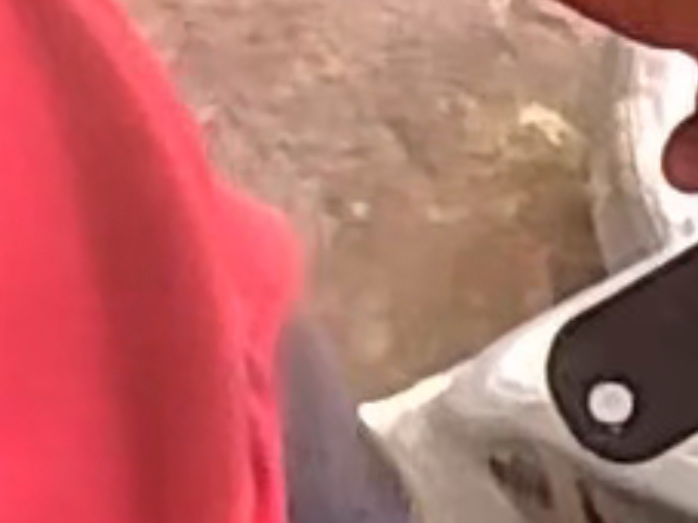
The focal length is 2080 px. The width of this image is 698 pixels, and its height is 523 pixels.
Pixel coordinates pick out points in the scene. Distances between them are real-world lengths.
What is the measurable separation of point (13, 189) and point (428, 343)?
116.2 cm

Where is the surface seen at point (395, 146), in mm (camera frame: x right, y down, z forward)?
(36, -90, 1631)

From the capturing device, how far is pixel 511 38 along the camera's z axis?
1642 mm

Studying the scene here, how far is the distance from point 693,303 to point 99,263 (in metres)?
0.11

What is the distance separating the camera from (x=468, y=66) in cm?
164.6

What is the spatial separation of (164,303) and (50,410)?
49mm

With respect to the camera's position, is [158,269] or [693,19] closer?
[693,19]

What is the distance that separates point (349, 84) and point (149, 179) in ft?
4.13

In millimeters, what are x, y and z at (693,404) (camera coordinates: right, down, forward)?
(64, 27, 381)

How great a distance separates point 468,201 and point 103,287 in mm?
1223

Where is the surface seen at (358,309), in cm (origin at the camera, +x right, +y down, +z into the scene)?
(0.7, 3.5, 153.5)

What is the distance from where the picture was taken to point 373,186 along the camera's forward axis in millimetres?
1618

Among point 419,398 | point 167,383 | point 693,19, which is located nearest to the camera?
point 693,19

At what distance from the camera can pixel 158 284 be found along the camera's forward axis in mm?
398

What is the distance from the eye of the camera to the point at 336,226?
1.59 metres

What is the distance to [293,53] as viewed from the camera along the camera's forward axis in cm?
166.0

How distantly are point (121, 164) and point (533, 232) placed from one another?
118.3 cm

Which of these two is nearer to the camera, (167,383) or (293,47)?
(167,383)

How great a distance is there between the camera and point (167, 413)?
39.0 centimetres

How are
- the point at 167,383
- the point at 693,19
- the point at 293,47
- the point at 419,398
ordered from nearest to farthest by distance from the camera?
the point at 693,19
the point at 167,383
the point at 419,398
the point at 293,47

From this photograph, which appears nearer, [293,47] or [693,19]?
[693,19]

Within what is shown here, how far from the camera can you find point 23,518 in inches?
13.69

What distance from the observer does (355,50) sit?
5.454 feet
